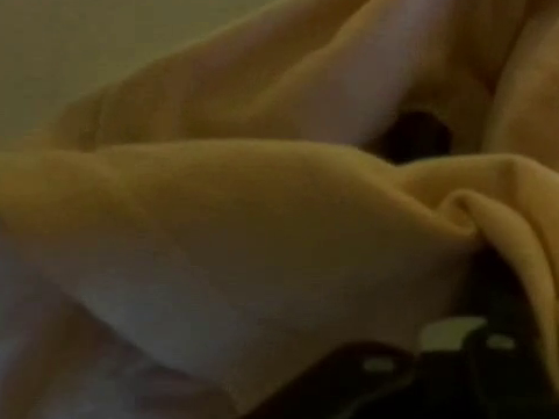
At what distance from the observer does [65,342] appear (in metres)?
0.21

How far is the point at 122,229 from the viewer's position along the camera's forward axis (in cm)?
17.2

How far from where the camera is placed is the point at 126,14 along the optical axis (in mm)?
255

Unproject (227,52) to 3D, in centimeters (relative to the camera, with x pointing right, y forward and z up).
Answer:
(-1.3, 22.7, 4.1)

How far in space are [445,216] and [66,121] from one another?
122mm

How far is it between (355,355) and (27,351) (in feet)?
0.36

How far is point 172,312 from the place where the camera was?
17.3 cm

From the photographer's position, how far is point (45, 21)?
25.1cm

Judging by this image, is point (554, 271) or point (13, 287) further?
point (13, 287)

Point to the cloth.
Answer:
(303,241)

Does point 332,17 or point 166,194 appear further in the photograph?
point 332,17

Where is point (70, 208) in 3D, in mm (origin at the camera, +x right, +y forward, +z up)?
(-40, 174, 0)

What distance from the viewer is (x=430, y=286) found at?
0.517ft

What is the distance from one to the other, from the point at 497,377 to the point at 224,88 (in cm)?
13.3

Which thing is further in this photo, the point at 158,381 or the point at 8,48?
the point at 8,48

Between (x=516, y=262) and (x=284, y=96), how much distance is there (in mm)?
94

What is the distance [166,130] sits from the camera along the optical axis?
228 mm

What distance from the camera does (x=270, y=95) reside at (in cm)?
22.2
